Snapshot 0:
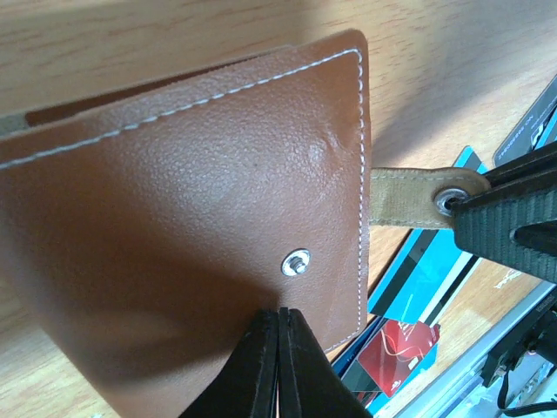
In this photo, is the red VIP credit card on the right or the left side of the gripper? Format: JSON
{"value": "right"}
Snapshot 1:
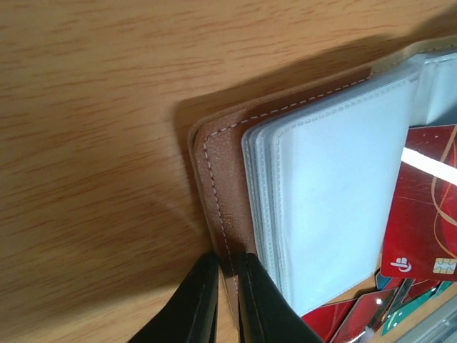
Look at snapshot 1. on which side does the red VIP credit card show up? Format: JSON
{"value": "right"}
